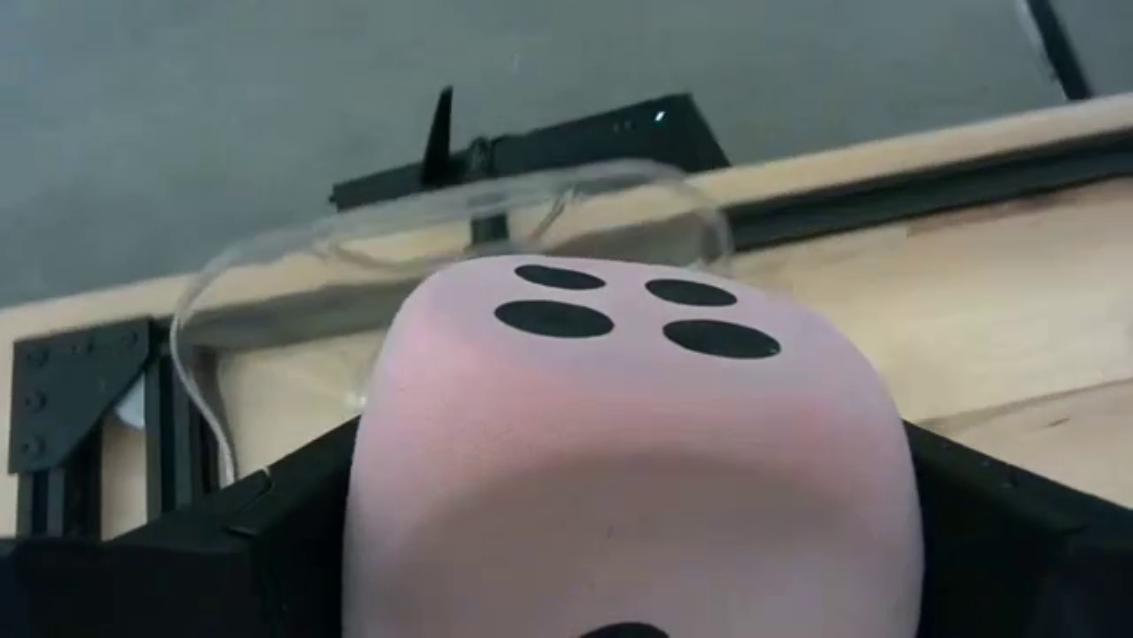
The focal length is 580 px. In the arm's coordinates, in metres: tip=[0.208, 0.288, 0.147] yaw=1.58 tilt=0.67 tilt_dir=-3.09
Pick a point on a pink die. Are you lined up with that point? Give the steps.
Pink die: at (629, 465)
Going straight down, the gripper lands at: (623, 424)
Error right in the image ≈ -0.002 m
Error up in the image ≈ -0.011 m
Image right, in the arm's axes = (cos(yaw), sin(yaw)) = (cos(1.58), sin(1.58)) = (-0.009, 1.000)
Image up, in the arm's axes = (-sin(yaw), cos(yaw)) = (-1.000, -0.009)
Move = error right * image right + error up * image up = -0.002 * (-0.009, 1.000) + (-0.011) * (-1.000, -0.009) = (0.011, -0.002) m
Target = tip + move = (0.208, 0.288) + (0.011, -0.002) = (0.219, 0.286) m
Length of the move = sqrt(0.011^2 + (-0.002)^2) = 0.011 m
Lined up (within 0.02 m)? 0.011 < 0.02, so yes
